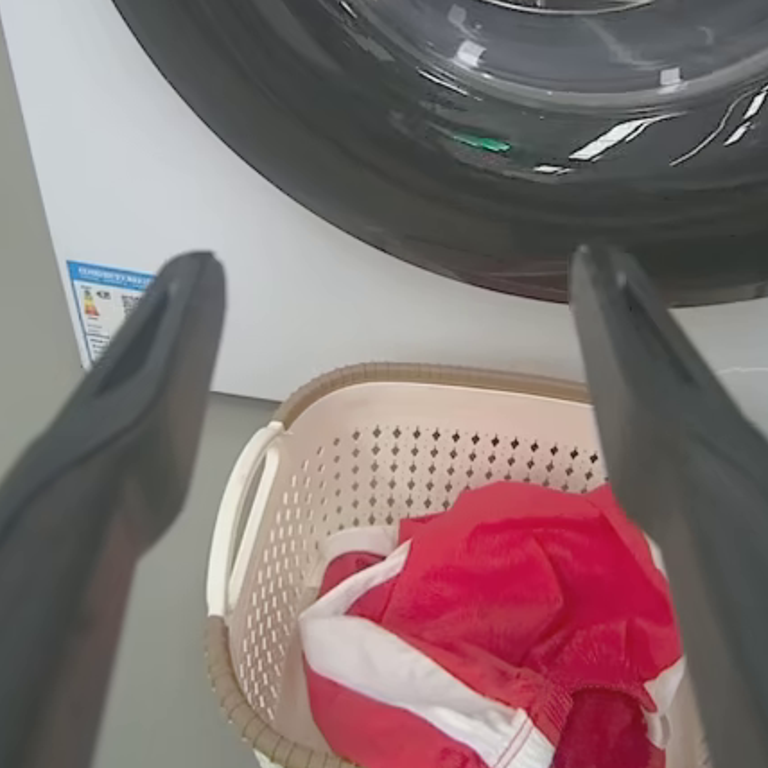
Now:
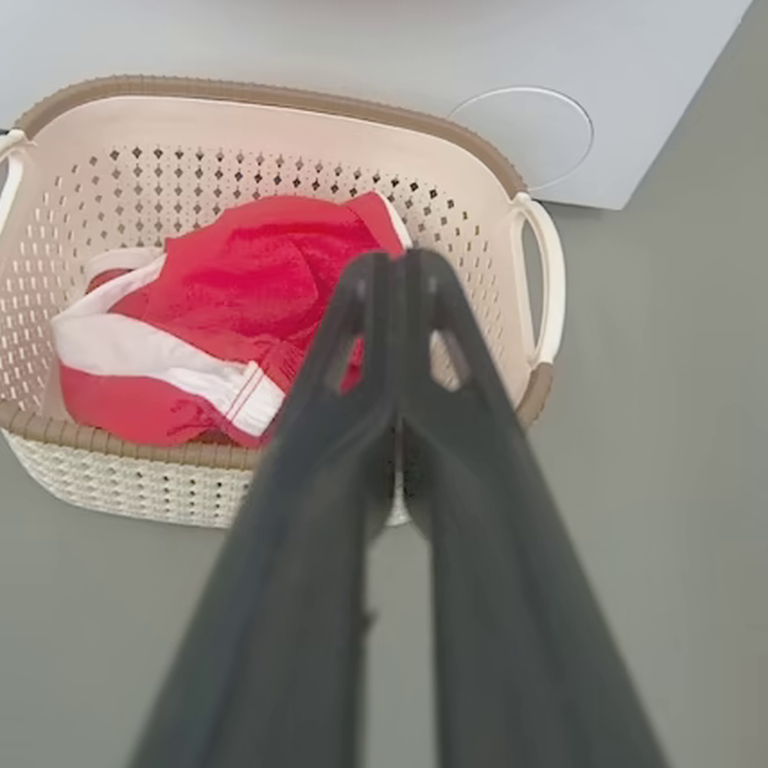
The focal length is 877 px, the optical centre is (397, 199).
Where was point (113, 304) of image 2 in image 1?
[357, 600]
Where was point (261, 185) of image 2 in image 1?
[494, 466]
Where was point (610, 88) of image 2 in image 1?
out of view
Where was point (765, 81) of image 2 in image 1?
out of view
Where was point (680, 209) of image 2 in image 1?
out of view
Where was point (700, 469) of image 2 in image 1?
out of view
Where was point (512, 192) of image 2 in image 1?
out of view
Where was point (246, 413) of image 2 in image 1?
out of view
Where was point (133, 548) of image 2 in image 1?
out of view
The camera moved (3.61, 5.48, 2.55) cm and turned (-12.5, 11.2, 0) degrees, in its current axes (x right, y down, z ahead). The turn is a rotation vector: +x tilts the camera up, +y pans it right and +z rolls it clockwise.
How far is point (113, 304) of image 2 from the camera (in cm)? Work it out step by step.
In image 1: (357, 600)
Lens distortion: small
With the camera's turn undone = (357, 600) rotated by (12.5, -11.2, 0) degrees = (190, 394)
Shift in y = 394 - 304 = 90 px
Pixels from centre = 394 - 199 = 195 px
Depth = (focal length · move down - pixels from centre · move ahead) / shift = (877 · 5.48 - 195 · 2.55) / 90 = (4805.96 - 497.25) / 90 = 4308.71 / 90 = 47.9 cm
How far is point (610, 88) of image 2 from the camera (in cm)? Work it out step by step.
In image 1: out of view, so can't triangulate
Depth by eye ≈ 58.8 cm
